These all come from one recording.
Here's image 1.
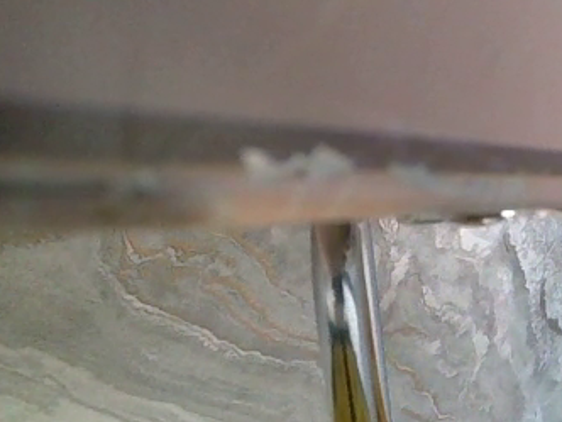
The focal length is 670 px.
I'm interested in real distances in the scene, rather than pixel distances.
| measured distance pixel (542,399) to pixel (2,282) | 225mm. |
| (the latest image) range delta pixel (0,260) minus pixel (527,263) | -113mm. |
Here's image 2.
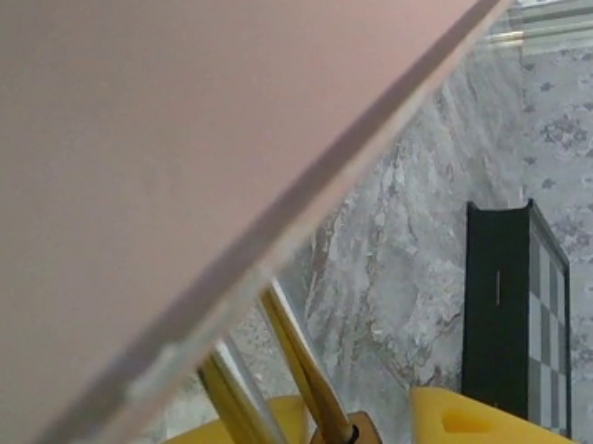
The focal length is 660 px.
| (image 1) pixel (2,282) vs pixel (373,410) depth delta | 40mm. |
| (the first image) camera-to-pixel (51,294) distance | 114mm. |
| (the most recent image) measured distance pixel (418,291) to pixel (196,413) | 181mm. |
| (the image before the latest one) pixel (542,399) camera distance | 261mm. |
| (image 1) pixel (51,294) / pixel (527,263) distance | 161mm. |
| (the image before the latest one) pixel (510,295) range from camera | 219mm. |
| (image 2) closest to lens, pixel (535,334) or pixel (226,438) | Pixel (226,438). |
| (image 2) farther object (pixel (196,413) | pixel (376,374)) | Pixel (376,374). |
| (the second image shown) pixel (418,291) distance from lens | 337mm. |
